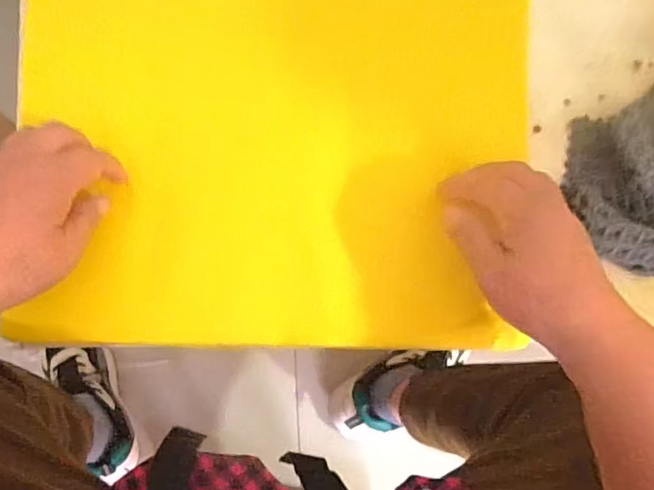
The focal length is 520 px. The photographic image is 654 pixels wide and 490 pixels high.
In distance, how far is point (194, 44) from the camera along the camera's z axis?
0.389m

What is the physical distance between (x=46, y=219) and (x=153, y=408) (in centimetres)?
52.5

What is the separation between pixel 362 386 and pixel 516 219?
0.438 m

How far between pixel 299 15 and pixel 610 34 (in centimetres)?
25.7

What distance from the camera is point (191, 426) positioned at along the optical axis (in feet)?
2.402

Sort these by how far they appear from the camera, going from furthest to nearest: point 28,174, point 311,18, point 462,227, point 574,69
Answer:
point 574,69, point 311,18, point 462,227, point 28,174

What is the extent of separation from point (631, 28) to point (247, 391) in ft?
1.834

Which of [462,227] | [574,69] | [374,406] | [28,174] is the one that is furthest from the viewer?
[374,406]

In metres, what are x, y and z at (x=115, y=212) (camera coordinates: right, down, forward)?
(-0.149, -0.021, 0.349)

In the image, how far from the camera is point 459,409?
547 millimetres

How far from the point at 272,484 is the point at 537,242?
0.225 meters

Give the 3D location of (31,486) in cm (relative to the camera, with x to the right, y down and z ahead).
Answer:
(-20.8, 17.0, 31.9)

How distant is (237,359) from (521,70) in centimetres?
54.3

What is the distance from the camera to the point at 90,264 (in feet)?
1.119

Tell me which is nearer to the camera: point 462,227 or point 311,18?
point 462,227

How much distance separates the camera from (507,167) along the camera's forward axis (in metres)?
0.359

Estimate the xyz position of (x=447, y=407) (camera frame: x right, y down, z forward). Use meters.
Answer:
(0.124, 0.177, 0.561)

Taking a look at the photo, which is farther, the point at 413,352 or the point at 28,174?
the point at 413,352

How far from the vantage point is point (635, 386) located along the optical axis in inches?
11.21

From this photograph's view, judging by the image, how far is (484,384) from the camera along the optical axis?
51.8 centimetres

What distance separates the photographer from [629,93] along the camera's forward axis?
0.469 m

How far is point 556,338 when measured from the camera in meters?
0.300
